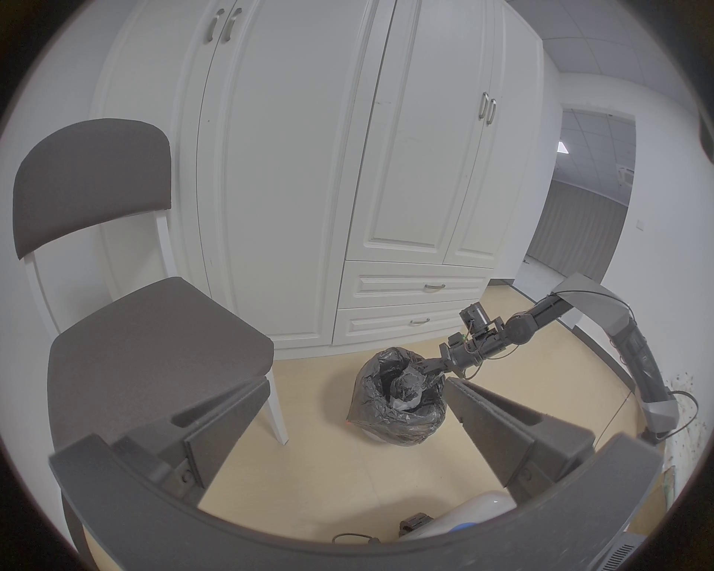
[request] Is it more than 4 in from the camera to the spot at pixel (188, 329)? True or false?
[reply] true
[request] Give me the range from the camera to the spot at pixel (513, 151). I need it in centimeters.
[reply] around 53.4 cm
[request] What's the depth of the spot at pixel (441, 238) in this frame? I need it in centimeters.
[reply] around 65.0 cm
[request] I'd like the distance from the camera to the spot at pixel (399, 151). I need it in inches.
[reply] around 17.7 in
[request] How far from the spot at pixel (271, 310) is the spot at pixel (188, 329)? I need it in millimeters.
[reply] around 338 mm
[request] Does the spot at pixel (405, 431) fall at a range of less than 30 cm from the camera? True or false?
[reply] false
